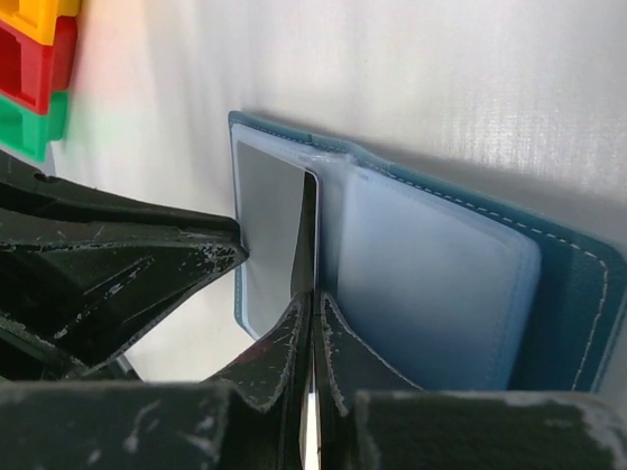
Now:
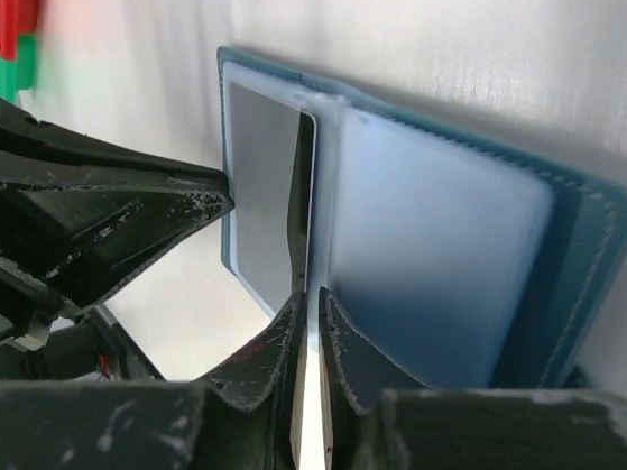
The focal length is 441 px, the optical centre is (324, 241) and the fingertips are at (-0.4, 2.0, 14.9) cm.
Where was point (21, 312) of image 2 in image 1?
[28, 374]
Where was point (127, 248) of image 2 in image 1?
[138, 303]
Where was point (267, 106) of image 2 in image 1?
[275, 164]
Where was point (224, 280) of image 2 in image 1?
[236, 336]
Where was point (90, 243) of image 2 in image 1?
[100, 301]
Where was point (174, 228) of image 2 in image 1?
[186, 281]
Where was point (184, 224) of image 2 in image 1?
[196, 277]
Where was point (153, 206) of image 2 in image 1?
[164, 261]
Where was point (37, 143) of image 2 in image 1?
[47, 199]
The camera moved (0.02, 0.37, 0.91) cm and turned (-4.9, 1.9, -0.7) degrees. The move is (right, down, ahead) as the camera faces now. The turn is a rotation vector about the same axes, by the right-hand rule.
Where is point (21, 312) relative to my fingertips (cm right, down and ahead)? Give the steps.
Same point in image 1: (28, 374)
Lens distortion: too large to triangulate
Depth ≈ 17.8 cm
Right of the camera ≈ -12.4 cm
Down from the camera ≈ 2.9 cm
Offset = (right, down, depth) − fingertips = (-12.4, 2.9, 17.8) − (-0.4, 2.0, 14.9) = (-12.0, 0.9, 2.9) cm
Is that point where the fingertips would close? no
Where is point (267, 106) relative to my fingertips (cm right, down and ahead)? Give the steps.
Same point in image 1: (275, 164)
Lens distortion: too large to triangulate
Depth ≈ 15.2 cm
Right of the camera = (x − centre x) × depth / focal length = (267 − 324) × 15.2 / 441 = -2.0 cm
Down from the camera = (y − centre y) × depth / focal length = (106 − 241) × 15.2 / 441 = -4.7 cm
Offset = (right, down, depth) − fingertips = (-2.0, -4.7, 15.2) − (-0.4, 2.0, 14.9) = (-1.6, -6.7, 0.3) cm
Is that point where the fingertips would close? no
